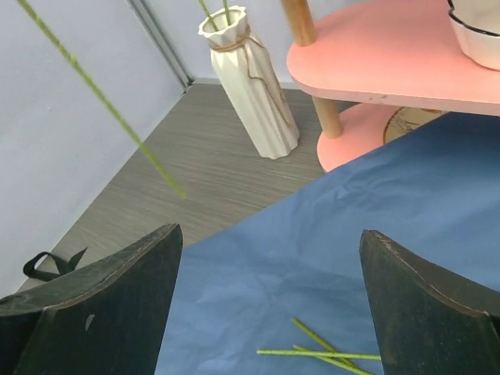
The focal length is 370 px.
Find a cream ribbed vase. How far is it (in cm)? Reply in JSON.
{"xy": [241, 62], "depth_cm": 49.8}
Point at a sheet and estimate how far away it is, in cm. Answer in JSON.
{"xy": [459, 190], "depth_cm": 42.7}
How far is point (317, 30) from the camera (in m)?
0.47
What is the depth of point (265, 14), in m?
0.68
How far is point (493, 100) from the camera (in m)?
0.32
